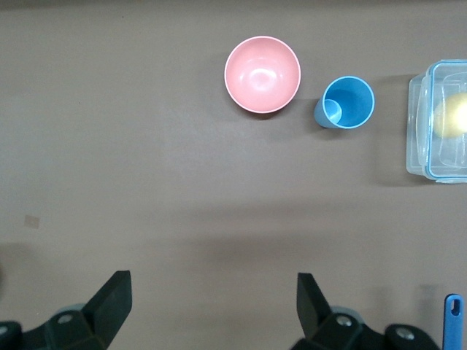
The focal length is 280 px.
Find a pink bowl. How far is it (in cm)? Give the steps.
Position in the image: (261, 74)
Opposite edges: (262, 36), (262, 112)
Span in the image = 112 - 36 = 76 px
Physical span ≈ 13.4 cm
Distance from the camera = focal length · physical span / span in the image = 280 · 13.4 / 76 = 49.4 cm
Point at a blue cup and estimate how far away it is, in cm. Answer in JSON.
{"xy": [346, 105], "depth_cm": 52.6}
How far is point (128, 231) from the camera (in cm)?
56.7
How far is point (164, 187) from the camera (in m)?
0.561
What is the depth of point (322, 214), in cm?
56.1
